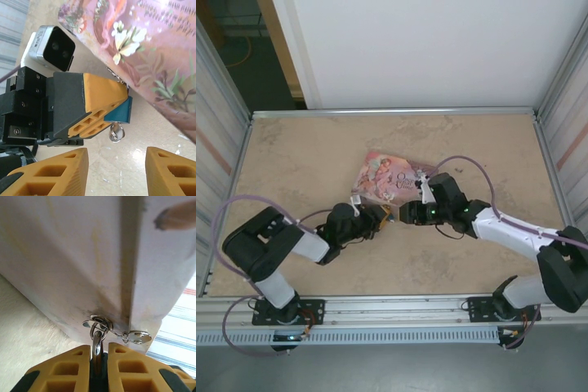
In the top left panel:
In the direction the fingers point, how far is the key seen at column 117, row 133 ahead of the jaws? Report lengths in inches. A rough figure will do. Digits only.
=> 2
